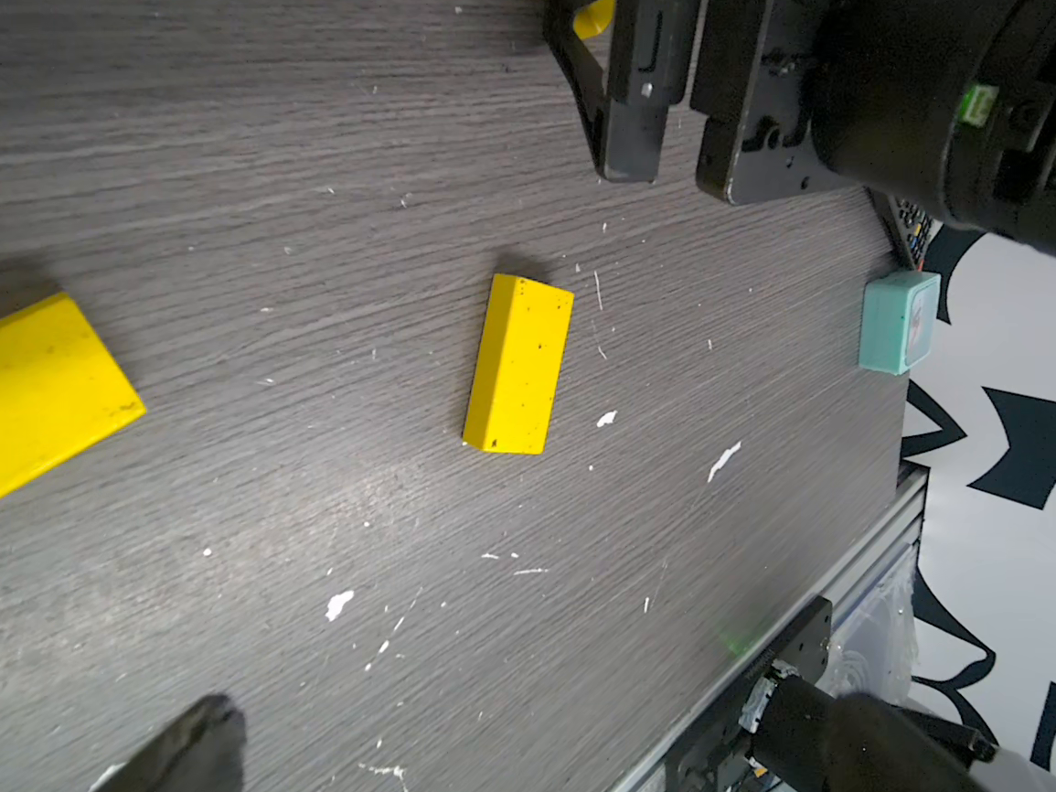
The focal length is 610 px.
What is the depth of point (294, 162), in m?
0.174
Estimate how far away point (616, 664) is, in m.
0.331
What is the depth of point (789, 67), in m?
0.148
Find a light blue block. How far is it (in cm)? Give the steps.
Position in the image: (901, 298)
Endpoints: (862, 319), (934, 325)
Size in the image = √((934 − 862)² + (325 − 319)²) = 72 px
True size ≈ 5.1 cm
Depth = focal length × true size ÷ size in the image = 610 × 5.1 ÷ 72 = 43.2 cm
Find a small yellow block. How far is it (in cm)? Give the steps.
Position in the image: (529, 305)
Endpoints: (478, 359), (557, 375)
Size in the image = √((557 − 478)² + (375 − 359)²) = 81 px
True size ≈ 3.2 cm
Depth = focal length × true size ÷ size in the image = 610 × 3.2 ÷ 81 = 24.1 cm
